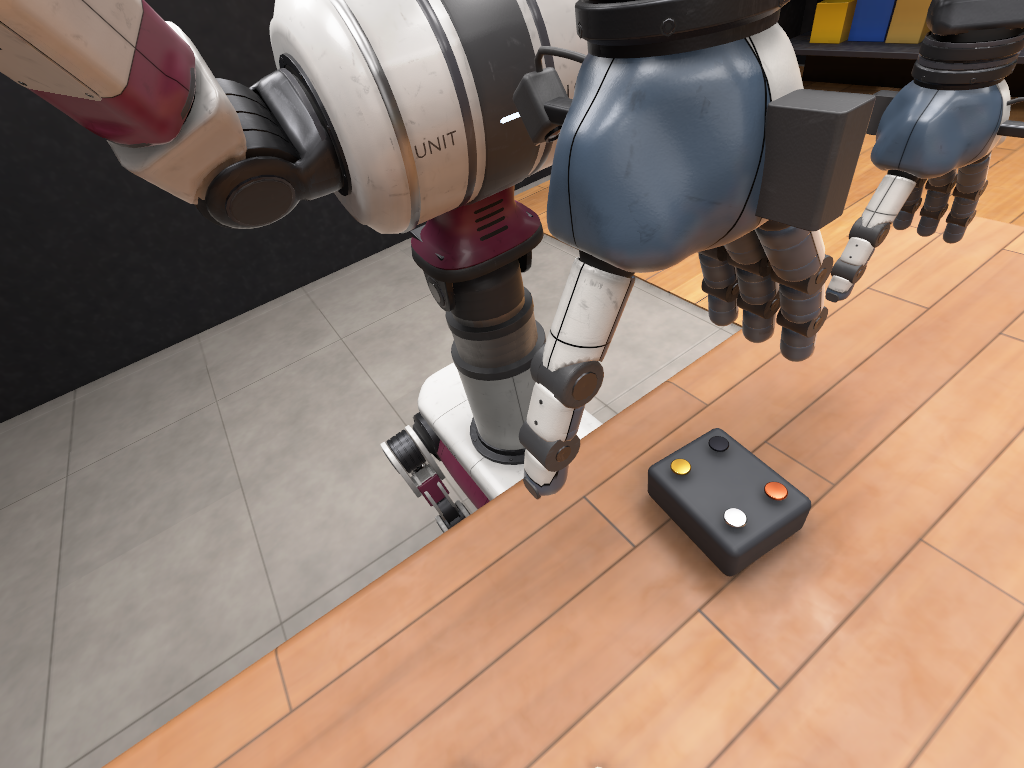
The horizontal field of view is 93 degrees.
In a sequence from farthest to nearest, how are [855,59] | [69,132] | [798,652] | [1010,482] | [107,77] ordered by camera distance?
1. [855,59]
2. [69,132]
3. [1010,482]
4. [798,652]
5. [107,77]

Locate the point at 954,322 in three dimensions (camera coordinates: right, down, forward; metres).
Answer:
(0.584, -0.081, 0.645)

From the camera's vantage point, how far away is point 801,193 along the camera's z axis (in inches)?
5.24

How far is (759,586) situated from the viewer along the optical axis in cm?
45.1

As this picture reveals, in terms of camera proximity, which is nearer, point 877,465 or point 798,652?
point 798,652

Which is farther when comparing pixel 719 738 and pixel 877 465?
pixel 877 465

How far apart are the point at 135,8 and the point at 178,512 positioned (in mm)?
1837

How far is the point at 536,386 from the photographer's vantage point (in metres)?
0.199

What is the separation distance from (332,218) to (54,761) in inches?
94.54

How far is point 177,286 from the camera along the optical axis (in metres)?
2.469

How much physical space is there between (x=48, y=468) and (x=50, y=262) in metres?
0.902

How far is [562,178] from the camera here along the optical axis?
153mm

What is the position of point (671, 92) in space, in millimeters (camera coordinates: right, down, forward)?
(43, -78, 131)

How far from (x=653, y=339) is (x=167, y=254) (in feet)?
7.636

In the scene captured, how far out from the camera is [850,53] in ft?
10.033

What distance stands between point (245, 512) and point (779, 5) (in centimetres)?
190.6

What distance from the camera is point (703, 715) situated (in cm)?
38.8

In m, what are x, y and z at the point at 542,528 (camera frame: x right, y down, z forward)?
(0.033, 0.158, 0.533)

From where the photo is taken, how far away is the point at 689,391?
0.639 meters

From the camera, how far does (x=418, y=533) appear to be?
58.59 inches

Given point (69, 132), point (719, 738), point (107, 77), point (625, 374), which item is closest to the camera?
point (107, 77)

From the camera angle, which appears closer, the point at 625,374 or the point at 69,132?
the point at 625,374

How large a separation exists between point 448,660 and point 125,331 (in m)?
2.779
